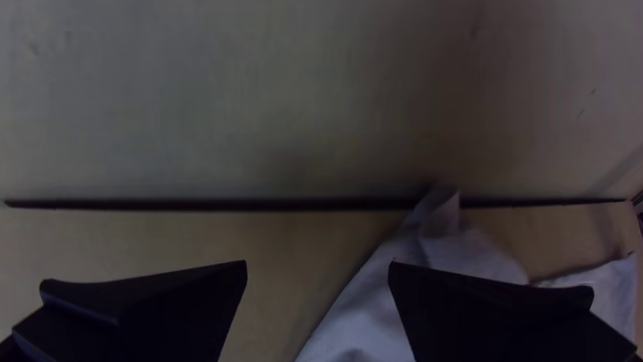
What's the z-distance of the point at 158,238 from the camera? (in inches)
6.4 inches
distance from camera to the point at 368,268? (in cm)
17.5 centimetres
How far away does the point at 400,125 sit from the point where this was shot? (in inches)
6.3 inches
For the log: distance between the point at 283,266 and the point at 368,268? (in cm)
5.7 centimetres
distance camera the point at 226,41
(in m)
0.104 metres
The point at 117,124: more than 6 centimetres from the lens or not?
yes
